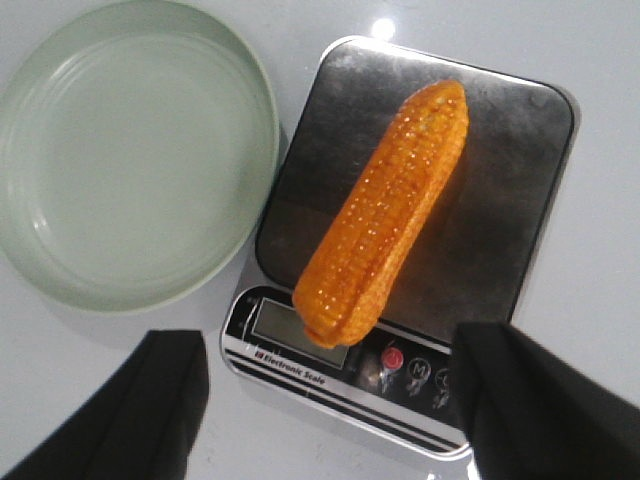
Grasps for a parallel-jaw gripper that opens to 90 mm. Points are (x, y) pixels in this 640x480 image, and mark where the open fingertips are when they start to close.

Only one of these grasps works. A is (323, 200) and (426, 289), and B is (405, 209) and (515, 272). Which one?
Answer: A

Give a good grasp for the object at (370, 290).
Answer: [[336, 189], [439, 245]]

